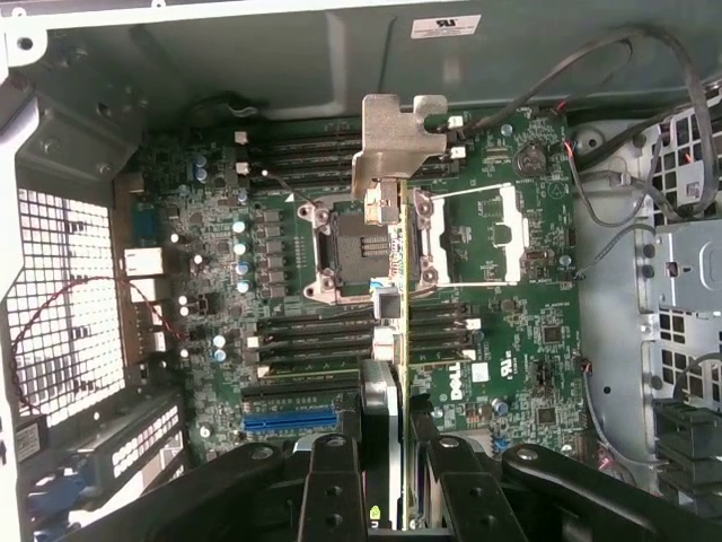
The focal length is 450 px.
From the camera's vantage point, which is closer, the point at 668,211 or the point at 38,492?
the point at 38,492

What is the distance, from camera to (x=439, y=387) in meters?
0.316

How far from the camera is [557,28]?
0.209 m

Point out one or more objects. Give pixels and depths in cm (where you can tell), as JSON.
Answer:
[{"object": "silver bracket", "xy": [389, 140], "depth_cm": 12.4}, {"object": "gpu", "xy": [397, 261]}, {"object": "motherboard", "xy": [508, 338], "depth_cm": 31.6}, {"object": "CPU socket", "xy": [344, 244], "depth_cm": 30.9}, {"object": "drive cage", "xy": [676, 295], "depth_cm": 23.8}]

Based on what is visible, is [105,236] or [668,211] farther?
[668,211]

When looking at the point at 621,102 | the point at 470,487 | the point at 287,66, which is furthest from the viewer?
the point at 621,102

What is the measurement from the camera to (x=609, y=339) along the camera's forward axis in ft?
1.096

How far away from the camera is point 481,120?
0.279m

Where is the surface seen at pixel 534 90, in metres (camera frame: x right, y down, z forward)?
(0.096, -0.102, 0.243)

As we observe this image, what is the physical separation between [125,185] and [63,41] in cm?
11.2

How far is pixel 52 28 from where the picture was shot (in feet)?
0.523

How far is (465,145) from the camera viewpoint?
0.307m

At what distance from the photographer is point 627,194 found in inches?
12.99

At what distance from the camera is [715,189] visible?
24.2 centimetres

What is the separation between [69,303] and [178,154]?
0.424 feet

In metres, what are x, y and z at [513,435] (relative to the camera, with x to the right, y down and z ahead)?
(0.111, 0.114, 0.318)

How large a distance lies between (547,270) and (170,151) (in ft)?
0.909

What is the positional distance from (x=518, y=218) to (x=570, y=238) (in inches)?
2.95
